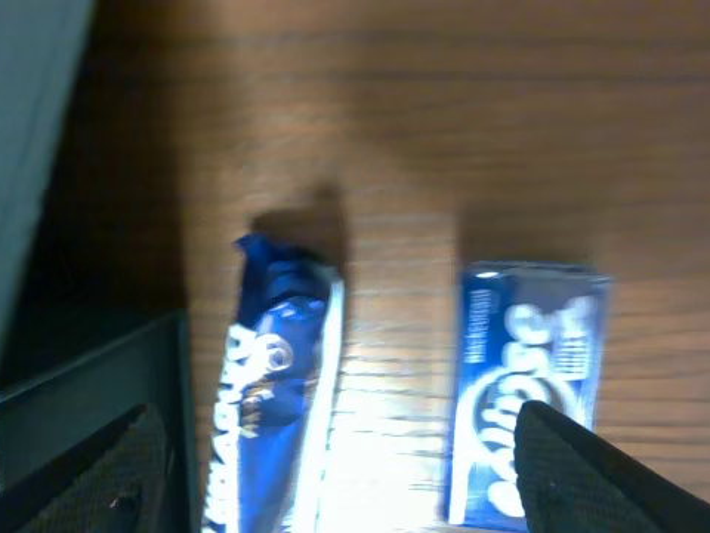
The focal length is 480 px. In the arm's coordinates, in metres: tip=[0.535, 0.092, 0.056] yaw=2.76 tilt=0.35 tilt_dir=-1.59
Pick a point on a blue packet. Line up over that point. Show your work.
Blue packet: at (283, 345)
Going straight down, the gripper lands at: (358, 349)
Gap right in the image ≈ -0.020 m
Gap up in the image ≈ 0.007 m
Image right, in the arm's axes = (cos(yaw), sin(yaw)) = (cos(2.76), sin(2.76)) = (-0.928, 0.372)
Image up, in the arm's axes = (-sin(yaw), cos(yaw)) = (-0.372, -0.928)
Move = gap right · image right + gap up · image up = -0.020 · (-0.928, 0.372) + 0.007 · (-0.372, -0.928) = (0.016, -0.014) m
Goal = tip + move = (0.535, 0.092) + (0.016, -0.014) = (0.551, 0.078) m
Length of the move = √(0.016² + (-0.014)²) = 0.021 m
Already lined up (within 0.02 m)? 0.021 ≥ 0.02, so no
